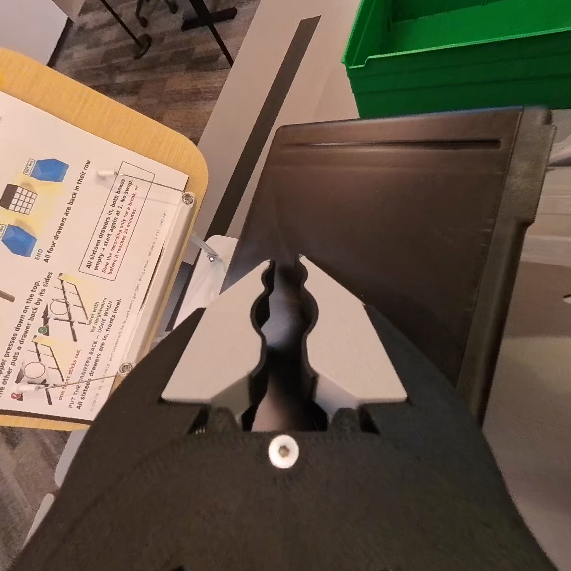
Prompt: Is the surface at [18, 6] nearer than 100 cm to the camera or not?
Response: Nope.

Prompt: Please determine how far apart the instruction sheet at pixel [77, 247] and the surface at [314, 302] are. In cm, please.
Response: 27.1

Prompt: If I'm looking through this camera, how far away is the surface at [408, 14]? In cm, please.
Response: 40.1

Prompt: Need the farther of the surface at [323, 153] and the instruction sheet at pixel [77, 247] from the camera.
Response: instruction sheet at pixel [77, 247]

